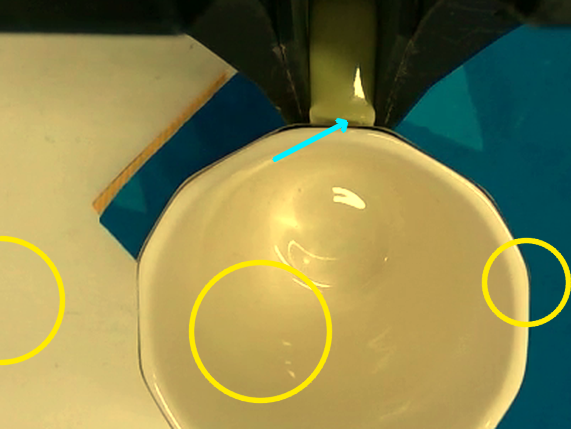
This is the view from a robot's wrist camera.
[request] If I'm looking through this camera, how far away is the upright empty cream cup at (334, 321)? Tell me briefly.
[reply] It's about 16.9 cm away.
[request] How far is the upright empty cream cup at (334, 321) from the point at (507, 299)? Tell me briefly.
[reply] Best guess: 6.1 cm.
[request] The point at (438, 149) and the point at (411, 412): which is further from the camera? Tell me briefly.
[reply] The point at (438, 149), it's more distant.
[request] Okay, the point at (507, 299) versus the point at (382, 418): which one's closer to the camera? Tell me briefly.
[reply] Should be the point at (507, 299).
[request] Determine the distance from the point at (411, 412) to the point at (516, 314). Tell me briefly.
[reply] About 3.9 cm, straight-line.
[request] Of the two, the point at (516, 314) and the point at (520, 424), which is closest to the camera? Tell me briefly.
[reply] The point at (516, 314) is the nearer one.
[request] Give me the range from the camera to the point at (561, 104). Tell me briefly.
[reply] Looks like 21.4 cm.
